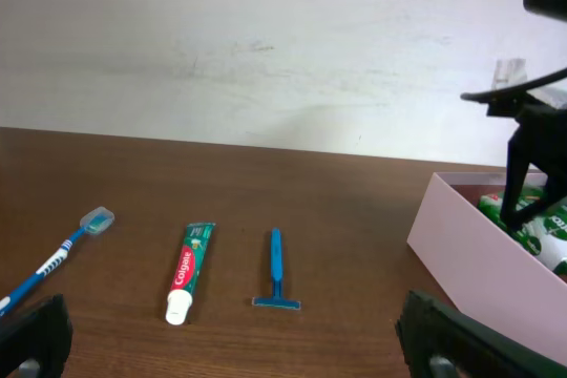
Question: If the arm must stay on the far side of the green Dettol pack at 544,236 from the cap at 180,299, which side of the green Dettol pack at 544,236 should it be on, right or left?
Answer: Right

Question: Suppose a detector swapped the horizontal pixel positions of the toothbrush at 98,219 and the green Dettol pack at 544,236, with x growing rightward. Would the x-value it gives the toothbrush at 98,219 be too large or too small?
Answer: Too large

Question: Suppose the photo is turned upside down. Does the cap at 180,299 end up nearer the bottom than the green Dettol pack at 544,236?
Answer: No

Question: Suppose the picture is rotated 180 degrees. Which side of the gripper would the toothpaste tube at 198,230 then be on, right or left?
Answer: Right

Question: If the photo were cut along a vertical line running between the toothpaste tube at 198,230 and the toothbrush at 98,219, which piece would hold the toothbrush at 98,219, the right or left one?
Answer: Left

